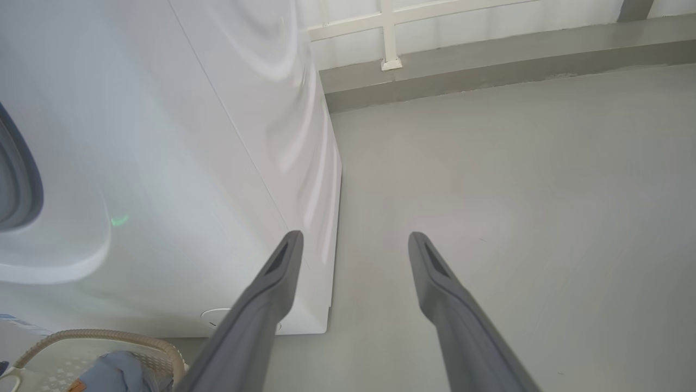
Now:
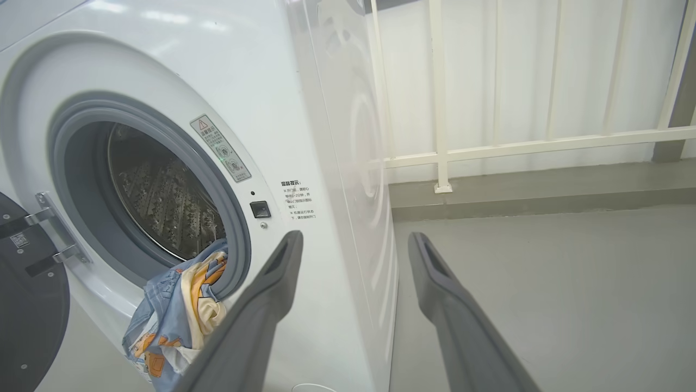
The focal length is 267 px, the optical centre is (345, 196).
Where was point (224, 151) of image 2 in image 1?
out of view
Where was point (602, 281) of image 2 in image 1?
[564, 147]
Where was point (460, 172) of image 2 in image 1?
[412, 46]
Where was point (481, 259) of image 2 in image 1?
[434, 140]
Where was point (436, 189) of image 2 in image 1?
[383, 66]
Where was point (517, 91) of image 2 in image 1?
out of view
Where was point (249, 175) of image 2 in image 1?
out of view
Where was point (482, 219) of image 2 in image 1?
[435, 98]
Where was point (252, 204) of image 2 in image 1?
out of view
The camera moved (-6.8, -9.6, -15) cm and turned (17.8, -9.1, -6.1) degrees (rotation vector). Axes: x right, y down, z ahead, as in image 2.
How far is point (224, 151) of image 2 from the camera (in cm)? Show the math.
Same point in image 1: out of view, so can't triangulate
Depth ≈ 29.4 cm
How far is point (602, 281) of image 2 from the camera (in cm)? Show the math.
Same point in image 1: (564, 147)
Lens distortion: too large to triangulate
Depth ≈ 65.7 cm
